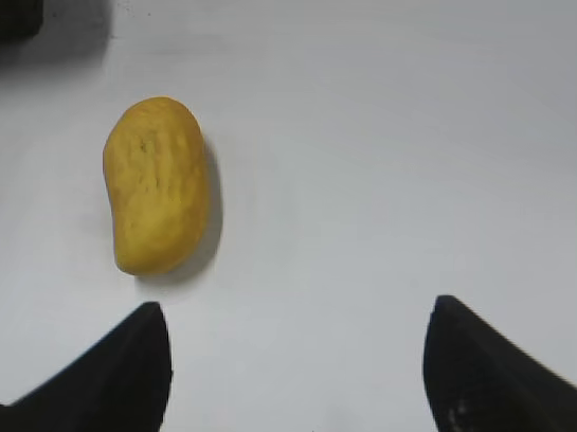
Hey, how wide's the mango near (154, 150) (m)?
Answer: 0.058 meters
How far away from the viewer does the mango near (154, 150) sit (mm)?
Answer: 305 millimeters
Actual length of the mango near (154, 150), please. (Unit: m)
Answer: 0.108 meters
